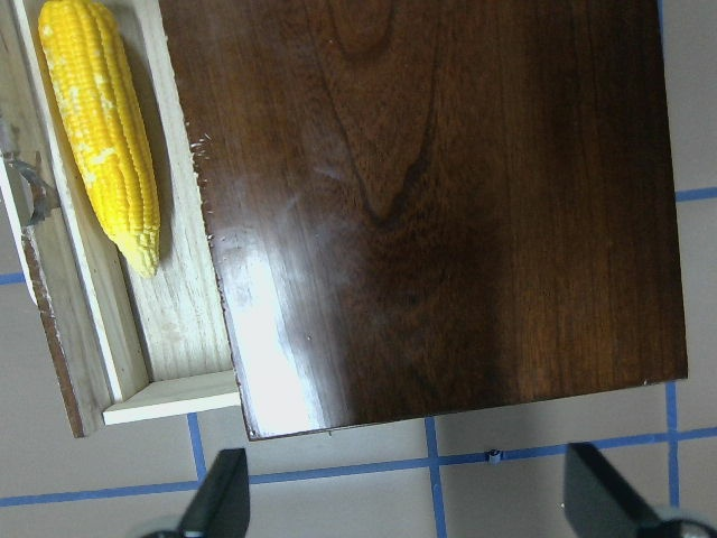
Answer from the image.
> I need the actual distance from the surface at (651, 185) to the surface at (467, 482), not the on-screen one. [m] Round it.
0.37m
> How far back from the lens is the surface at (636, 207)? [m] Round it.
0.28m
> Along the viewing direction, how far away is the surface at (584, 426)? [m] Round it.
0.52m
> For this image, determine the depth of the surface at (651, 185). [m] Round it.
0.28m
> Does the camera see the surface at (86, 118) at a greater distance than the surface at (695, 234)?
nope
